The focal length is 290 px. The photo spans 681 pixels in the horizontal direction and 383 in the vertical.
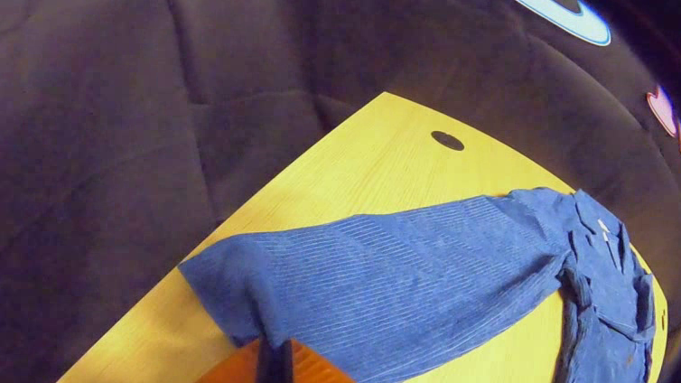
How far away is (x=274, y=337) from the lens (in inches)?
5.03

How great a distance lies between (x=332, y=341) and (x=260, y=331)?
0.137 feet

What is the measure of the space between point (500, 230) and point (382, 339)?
184 millimetres

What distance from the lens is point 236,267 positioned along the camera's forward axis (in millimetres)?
157

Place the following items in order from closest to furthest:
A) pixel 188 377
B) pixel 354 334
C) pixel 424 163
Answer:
pixel 188 377, pixel 354 334, pixel 424 163

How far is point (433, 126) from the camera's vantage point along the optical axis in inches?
16.89

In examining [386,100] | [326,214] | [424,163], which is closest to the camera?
[326,214]

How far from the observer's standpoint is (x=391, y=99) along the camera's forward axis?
478 mm

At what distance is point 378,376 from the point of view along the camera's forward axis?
128mm

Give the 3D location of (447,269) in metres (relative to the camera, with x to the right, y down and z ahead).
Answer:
(0.084, 0.062, 0.204)

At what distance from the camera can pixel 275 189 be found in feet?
0.79

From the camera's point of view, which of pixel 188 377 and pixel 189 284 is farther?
pixel 189 284

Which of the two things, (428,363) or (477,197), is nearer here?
(428,363)

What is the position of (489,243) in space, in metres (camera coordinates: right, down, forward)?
(0.141, 0.045, 0.239)

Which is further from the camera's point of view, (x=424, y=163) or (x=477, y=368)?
(x=424, y=163)

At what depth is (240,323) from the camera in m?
0.14

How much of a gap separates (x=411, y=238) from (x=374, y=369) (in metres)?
0.12

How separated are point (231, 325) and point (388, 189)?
19.4 centimetres

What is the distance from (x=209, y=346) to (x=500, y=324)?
0.20m

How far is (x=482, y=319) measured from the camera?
0.17 metres

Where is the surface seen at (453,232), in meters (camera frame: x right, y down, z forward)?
(0.102, 0.036, 0.240)

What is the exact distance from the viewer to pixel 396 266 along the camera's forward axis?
195 mm

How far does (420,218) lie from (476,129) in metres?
0.34
